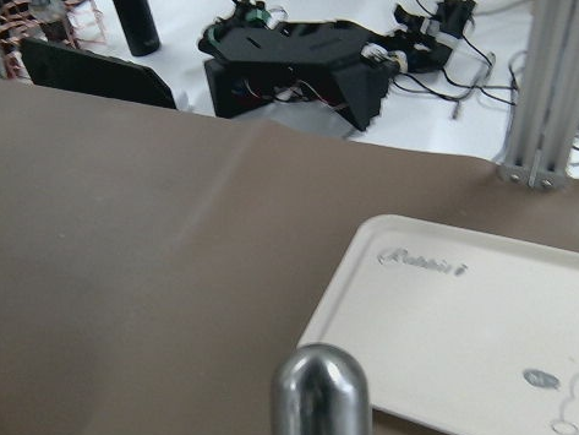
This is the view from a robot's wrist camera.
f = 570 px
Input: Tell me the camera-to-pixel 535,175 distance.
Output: 0.626 m
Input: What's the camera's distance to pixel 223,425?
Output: 0.486 m
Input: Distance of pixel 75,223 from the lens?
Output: 0.705 m
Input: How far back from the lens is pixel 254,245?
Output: 0.636 m
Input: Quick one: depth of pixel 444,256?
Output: 0.585 m
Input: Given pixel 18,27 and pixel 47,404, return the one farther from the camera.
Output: pixel 18,27
